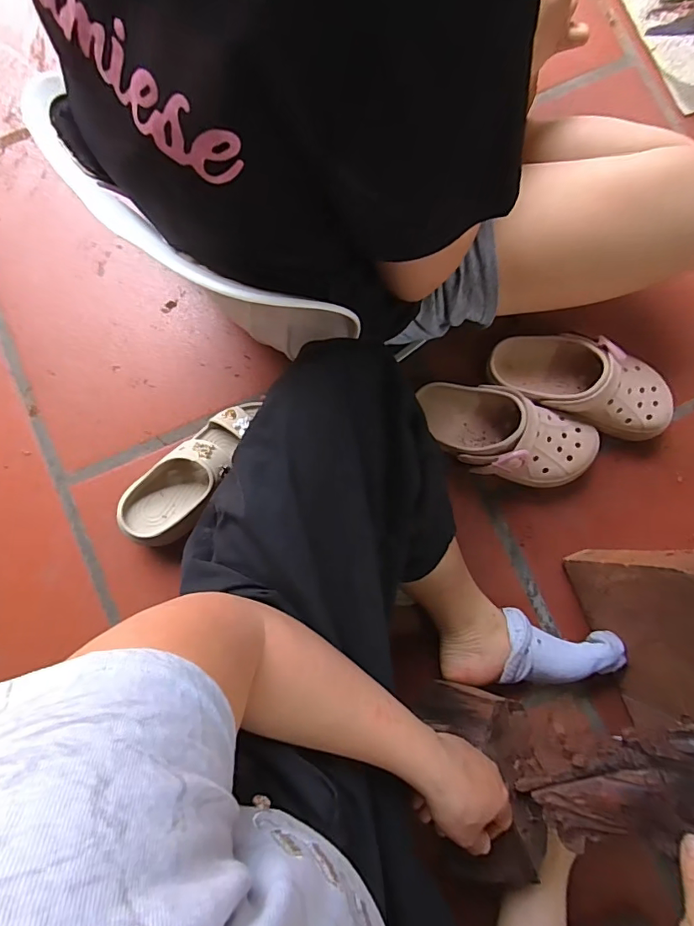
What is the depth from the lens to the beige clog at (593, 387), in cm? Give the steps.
Edge pixels: (501, 340), (672, 419)
Physical size across the view ≈ 24.8 cm
Size in pixels = √((672 − 501)² + (419 − 340)²) = 188 px
Focal length ≈ 490 px
Distance = focal length × physical size ÷ size in pixels = 490 × 24.8 ÷ 188 = 64.6 cm
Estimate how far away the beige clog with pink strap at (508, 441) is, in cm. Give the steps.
Edge pixels: (415, 397), (600, 446)
Physical size across the view ≈ 24.8 cm
Size in pixels = √((600 − 415)² + (446 − 397)²) = 191 px
Distance = focal length × physical size ÷ size in pixels = 490 × 24.8 ÷ 191 = 63.6 cm
